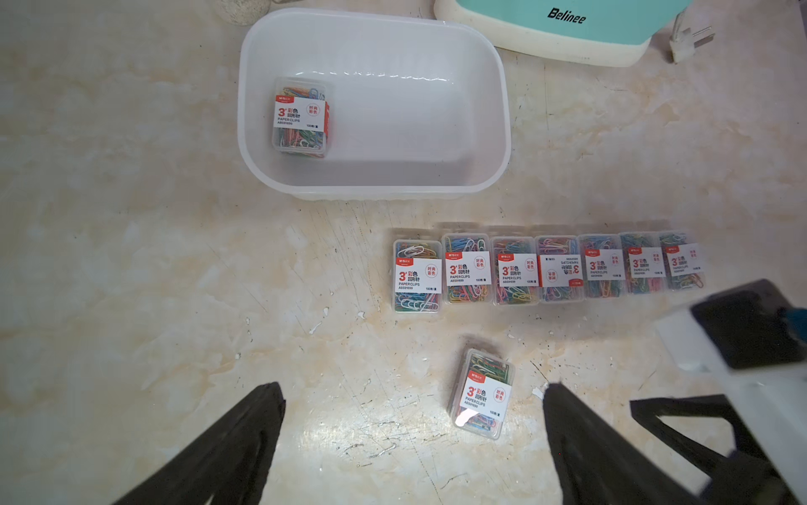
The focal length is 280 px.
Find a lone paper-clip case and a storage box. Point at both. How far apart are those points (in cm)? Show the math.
Lone paper-clip case: pixel (483, 394), depth ~ 27.4 cm
Storage box: pixel (376, 193), depth ~ 24.6 cm
Gap across the image ~ 20.4 cm
Depth gap = 27.4 - 24.6 = 2.8 cm
Distance = sqrt(gap across the image**2 + depth gap**2) = sqrt(20.4**2 + 2.8**2) = 20.6 cm
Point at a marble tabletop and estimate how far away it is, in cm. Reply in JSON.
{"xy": [131, 263], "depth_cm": 26.7}
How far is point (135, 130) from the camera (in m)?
0.281
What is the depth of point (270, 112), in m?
0.277
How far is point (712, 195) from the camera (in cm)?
37.2
